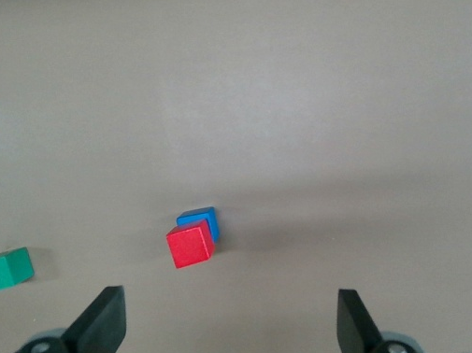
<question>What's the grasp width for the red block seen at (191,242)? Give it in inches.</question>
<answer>2.3 inches</answer>
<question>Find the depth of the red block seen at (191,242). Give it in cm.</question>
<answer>48.6 centimetres</answer>
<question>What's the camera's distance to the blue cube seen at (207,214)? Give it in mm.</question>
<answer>539 millimetres</answer>
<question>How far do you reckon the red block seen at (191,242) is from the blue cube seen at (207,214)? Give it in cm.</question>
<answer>6.3 centimetres</answer>
